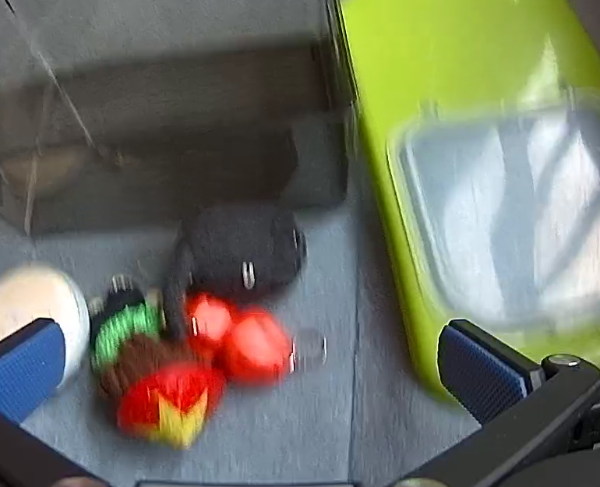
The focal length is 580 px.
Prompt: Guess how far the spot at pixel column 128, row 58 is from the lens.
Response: 52.5 cm

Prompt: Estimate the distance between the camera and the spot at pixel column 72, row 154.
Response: 33.9 cm

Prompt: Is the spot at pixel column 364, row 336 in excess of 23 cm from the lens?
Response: yep

